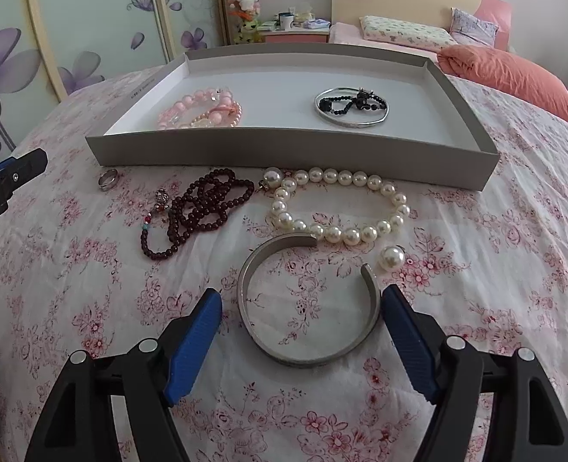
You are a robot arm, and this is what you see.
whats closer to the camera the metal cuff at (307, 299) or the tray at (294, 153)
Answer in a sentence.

The nearer one is the metal cuff.

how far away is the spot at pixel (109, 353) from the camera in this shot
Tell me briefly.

Roughly 109 mm.

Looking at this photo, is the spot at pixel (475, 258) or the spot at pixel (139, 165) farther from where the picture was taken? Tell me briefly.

The spot at pixel (139, 165), by depth.

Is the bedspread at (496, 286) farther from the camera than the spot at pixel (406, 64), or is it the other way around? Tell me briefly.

The spot at pixel (406, 64).

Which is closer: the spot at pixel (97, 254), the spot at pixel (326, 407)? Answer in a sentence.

The spot at pixel (326, 407) is closest.

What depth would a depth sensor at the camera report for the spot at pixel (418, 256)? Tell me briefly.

Approximately 131 mm.

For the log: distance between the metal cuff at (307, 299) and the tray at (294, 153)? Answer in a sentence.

It's about 88 mm.

